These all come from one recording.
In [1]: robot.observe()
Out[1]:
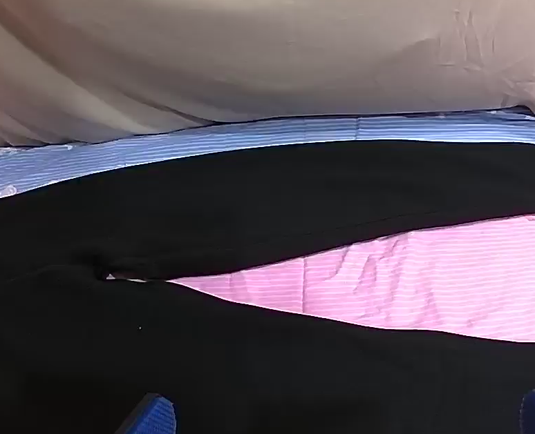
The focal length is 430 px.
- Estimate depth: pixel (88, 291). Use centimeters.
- 39.6 centimetres
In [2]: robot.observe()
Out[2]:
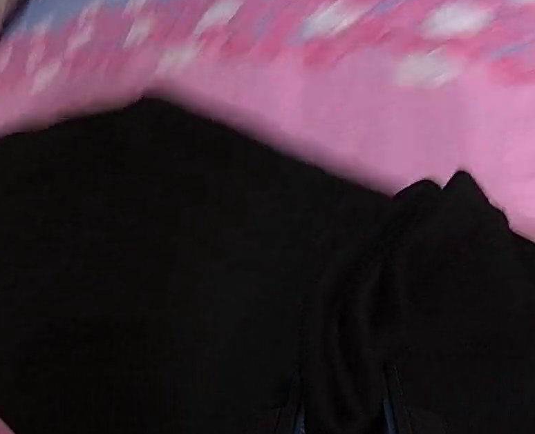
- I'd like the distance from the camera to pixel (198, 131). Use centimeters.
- 27.3 centimetres
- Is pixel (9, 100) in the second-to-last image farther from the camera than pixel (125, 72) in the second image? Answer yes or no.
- Yes
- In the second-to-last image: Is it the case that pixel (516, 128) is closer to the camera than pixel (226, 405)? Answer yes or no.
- No
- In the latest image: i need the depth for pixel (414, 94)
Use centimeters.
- 24.3 centimetres
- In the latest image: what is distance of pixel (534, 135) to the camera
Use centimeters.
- 20.3 centimetres
